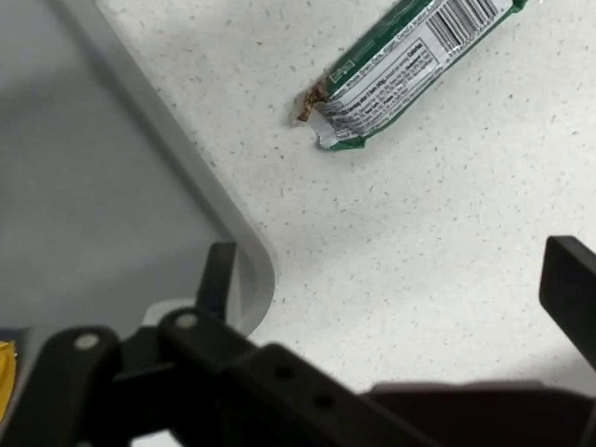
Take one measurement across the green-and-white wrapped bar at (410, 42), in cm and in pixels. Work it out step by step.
True span ~ 4.2 cm
Endpoints: (385, 15), (441, 75)
Apparent span = sqrt((441 - 385)**2 + (75 - 15)**2) = 82 px
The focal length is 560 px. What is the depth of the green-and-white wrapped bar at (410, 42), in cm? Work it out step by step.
Depth = focal length * true span / apparent span = 560 * 4.2 / 82 = 28.7 cm
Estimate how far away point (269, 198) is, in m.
0.338
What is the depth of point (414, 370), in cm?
43.6
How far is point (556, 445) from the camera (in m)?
0.081
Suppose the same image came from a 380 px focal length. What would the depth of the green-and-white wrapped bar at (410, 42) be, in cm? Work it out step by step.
Depth = focal length * true span / apparent span = 380 * 4.2 / 82 = 19.5 cm
